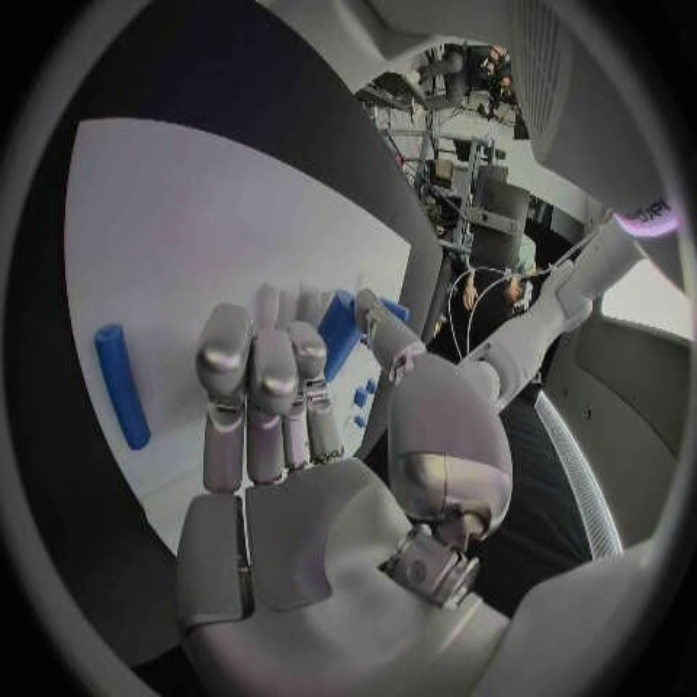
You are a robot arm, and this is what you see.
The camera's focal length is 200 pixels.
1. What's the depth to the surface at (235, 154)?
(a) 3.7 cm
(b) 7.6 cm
b
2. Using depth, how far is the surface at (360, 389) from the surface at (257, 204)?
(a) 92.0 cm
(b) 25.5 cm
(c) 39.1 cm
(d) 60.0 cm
b
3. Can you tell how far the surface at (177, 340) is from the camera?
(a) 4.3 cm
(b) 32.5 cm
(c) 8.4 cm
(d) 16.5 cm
c
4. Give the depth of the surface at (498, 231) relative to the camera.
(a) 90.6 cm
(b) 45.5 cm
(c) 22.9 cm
a
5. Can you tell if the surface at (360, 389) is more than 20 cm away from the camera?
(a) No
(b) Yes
b
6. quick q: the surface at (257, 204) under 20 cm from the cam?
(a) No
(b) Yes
b
